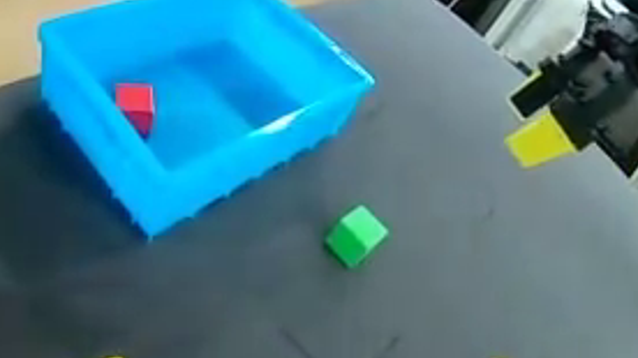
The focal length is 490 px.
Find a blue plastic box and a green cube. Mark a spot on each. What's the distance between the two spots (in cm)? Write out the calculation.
Blue plastic box: pixel (253, 86), depth ≈ 44.8 cm
Green cube: pixel (357, 236), depth ≈ 34.8 cm
Offset in the image plane ≈ 15.6 cm
Depth offset = 44.8 − 34.8 = 10.0 cm
Distance = √(offset in the image plane² + depth offset²) = √(15.6² + 10.0²) = 18.5 cm
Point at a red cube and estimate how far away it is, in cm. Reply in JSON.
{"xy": [135, 98], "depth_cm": 33.8}
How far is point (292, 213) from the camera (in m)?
0.37
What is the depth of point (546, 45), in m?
2.67
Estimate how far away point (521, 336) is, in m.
0.39
